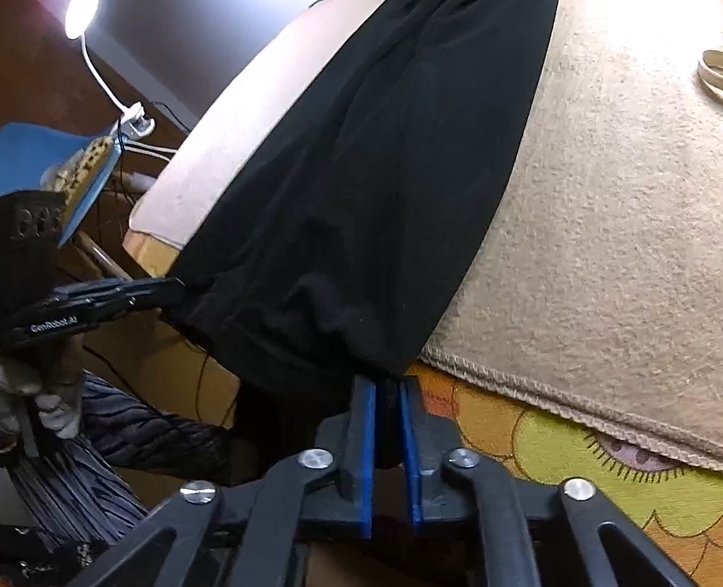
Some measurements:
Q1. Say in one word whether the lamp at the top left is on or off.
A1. On

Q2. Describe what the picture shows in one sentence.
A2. Two grippers hold the end of a black piece of fabric laid over a beige cloth-covered surface, with a lit lamp and cables in the background.

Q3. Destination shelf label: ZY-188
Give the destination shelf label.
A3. The destination shelf label is ZY-188.

Q4. Taking the blanket near (647, 198) as the closer one, how much farther is the trousers near (372, 166)? Reply in plain English.
A4. Roughly 5.7 cm farther from the camera.

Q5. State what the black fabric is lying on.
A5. The black fabric is lying on a beige cloth.

Q6. Depth order question: does the spot at pixel (636, 382) come after the spot at pixel (589, 250) going away from the camera? Reply YES or NO.
A6. NO

